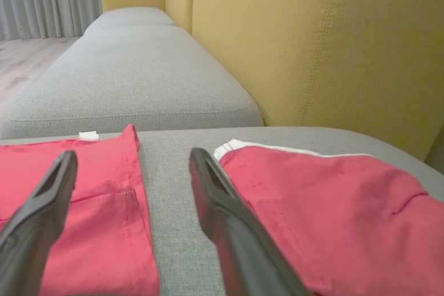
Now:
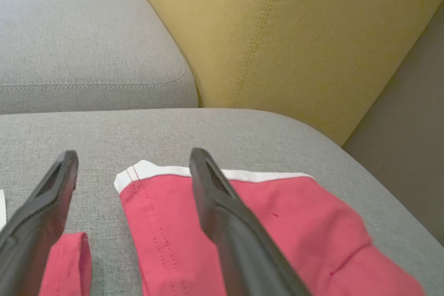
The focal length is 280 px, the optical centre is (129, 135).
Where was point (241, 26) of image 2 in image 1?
[299, 59]
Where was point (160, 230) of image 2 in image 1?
[254, 177]
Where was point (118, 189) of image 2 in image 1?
[218, 158]
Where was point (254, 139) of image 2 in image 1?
[321, 144]
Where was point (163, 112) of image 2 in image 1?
[237, 129]
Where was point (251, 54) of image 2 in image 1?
[311, 82]
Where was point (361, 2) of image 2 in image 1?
[407, 30]
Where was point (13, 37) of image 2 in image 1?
[107, 82]
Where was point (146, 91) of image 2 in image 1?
[218, 118]
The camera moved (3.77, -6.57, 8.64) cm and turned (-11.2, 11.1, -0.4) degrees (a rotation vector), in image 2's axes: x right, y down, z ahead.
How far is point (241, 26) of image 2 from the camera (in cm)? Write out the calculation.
In image 1: (299, 59)
Lens distortion: small
Corrected for the turn = (299, 59) rotated by (11.2, -11.1, 0.4) degrees = (241, 8)
Parallax in y = 8 - 26 = -18 px
Pixels from centre = 8 - 135 = -127 px
Depth = (focal length * move down - pixels from centre * move ahead) / parallax = (280 * (-6.57) - (-127) * 8.64) / (-18) = (-1839.6 - (-1097.28)) / (-18) = -742.32 / (-18) = 41.2 cm
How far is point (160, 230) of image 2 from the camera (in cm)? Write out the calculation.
In image 1: (254, 177)
Lens distortion: small
Corrected for the turn = (254, 177) rotated by (11.2, -11.1, 0.4) degrees = (192, 122)
Parallax in y = 122 - 230 = -108 px
Pixels from centre = 122 - 135 = -13 px
Depth = (focal length * move down - pixels from centre * move ahead) / parallax = (280 * (-6.57) - (-13) * 8.64) / (-108) = (-1839.6 - (-112.32)) / (-108) = -1727.28 / (-108) = 16.0 cm
